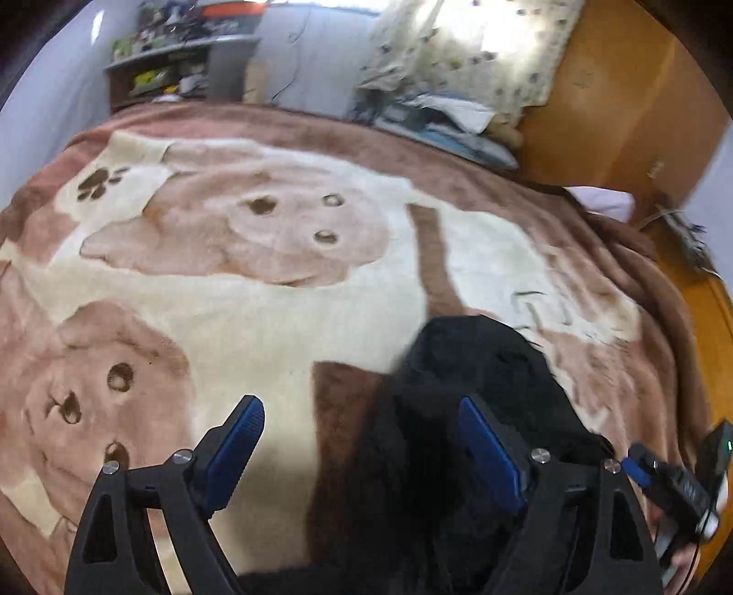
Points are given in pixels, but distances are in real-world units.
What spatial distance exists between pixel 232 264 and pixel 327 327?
14.1cm

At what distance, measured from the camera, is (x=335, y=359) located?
276mm

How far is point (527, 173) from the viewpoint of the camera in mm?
1025

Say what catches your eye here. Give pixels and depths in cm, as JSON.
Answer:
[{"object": "black jacket", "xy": [489, 359], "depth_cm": 25.6}, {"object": "bear-print blanket", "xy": [274, 302], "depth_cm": 29.5}]

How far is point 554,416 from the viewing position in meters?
0.229

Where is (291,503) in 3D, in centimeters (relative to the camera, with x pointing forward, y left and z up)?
(19.4, 6.0, -15.2)

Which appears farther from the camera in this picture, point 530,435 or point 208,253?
point 208,253

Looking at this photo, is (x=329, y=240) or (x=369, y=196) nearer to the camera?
(x=329, y=240)

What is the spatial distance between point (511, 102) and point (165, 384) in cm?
170.2

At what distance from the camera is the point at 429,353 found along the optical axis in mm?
257

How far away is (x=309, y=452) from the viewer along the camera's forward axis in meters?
0.220

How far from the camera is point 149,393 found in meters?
0.202

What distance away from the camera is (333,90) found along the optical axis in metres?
1.106

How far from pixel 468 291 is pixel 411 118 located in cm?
104.3

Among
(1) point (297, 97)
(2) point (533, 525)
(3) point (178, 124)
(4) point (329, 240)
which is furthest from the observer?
(1) point (297, 97)

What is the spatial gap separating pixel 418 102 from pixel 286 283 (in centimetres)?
122.5

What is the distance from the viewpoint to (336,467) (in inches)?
8.57

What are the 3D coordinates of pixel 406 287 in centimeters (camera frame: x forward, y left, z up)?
(35.8, -5.5, 4.3)
